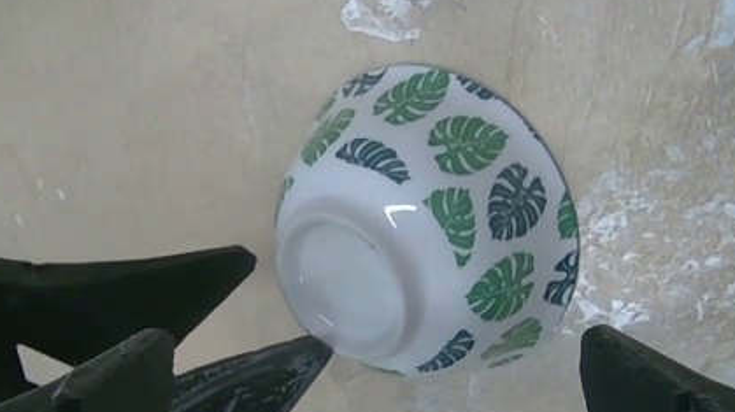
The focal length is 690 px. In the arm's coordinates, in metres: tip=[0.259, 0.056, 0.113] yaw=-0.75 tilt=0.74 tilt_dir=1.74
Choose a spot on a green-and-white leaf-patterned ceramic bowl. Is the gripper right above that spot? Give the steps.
Green-and-white leaf-patterned ceramic bowl: at (428, 228)
Spot straight below the gripper: (560, 199)
Offset right in the image ≈ -0.025 m
Offset up in the image ≈ -0.003 m
Image right, in the arm's axes = (cos(yaw), sin(yaw)) = (cos(-0.75), sin(-0.75)) = (0.732, -0.682)
Image up, in the arm's axes = (-sin(yaw), cos(yaw)) = (0.682, 0.732)
Move = offset right × image right + offset up × image up = -0.025 × (0.732, -0.682) + (-0.003) × (0.682, 0.732) = (-0.020, 0.015) m
Goal = tip + move = (0.259, 0.056) + (-0.020, 0.015) = (0.239, 0.071) m
Distance to move = √((-0.020)² + 0.015²) = 0.025 m
Lined up (within 0.02 m)? 0.025 ≥ 0.02, so no
